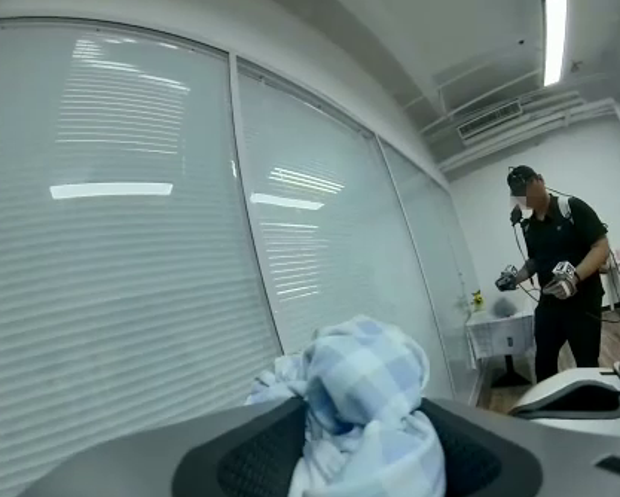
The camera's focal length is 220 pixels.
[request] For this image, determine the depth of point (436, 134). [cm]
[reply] 259 cm
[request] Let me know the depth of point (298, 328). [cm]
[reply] 57 cm
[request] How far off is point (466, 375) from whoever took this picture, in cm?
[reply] 121 cm
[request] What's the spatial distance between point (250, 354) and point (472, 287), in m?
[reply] 2.46 m
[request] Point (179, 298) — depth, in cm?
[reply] 42 cm
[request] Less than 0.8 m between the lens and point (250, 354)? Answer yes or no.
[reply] yes
